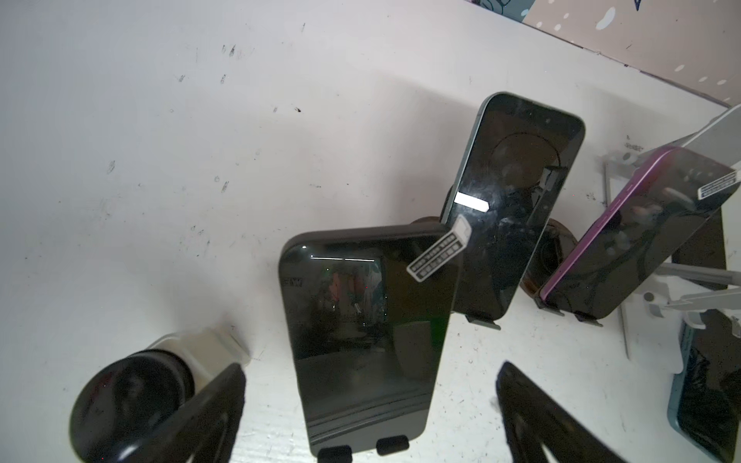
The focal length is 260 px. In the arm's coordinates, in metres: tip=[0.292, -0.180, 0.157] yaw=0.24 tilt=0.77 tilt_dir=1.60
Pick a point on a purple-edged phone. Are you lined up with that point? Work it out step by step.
Purple-edged phone: pixel (580, 283)
Where the gripper would land if lowered vertically: (355, 361)
Error right in the picture ≈ 0.213 m
Error up in the picture ≈ 0.040 m
Picture right, in the arm's axes = (cos(yaw), sin(yaw)) = (cos(0.24), sin(0.24)) = (0.971, 0.238)
Picture up, in the arm's axes = (-sin(yaw), cos(yaw)) = (-0.238, 0.971)
Move = error right · picture right + error up · picture up = 0.213 · (0.971, 0.238) + 0.040 · (-0.238, 0.971) = (0.197, 0.090) m
Target = tip + move = (0.292, -0.180) + (0.197, 0.090) = (0.489, -0.090) m
Length of the move = √(0.197² + 0.090²) = 0.217 m
Lined up (within 0.02 m)? 0.217 ≥ 0.02, so no
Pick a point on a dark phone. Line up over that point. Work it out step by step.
Dark phone: pixel (526, 137)
Where the gripper would land if lowered vertically: (355, 361)
Error right in the picture ≈ 0.110 m
Error up in the picture ≈ 0.119 m
Picture right, in the arm's axes = (cos(yaw), sin(yaw)) = (cos(0.24), sin(0.24)) = (0.971, 0.238)
Picture up, in the arm's axes = (-sin(yaw), cos(yaw)) = (-0.238, 0.971)
Move = error right · picture right + error up · picture up = 0.110 · (0.971, 0.238) + 0.119 · (-0.238, 0.971) = (0.078, 0.142) m
Target = tip + move = (0.292, -0.180) + (0.078, 0.142) = (0.370, -0.038) m
Length of the move = √(0.078² + 0.142²) = 0.162 m
Lined up before the move (within 0.02 m)? 0.162 ≥ 0.02, so no
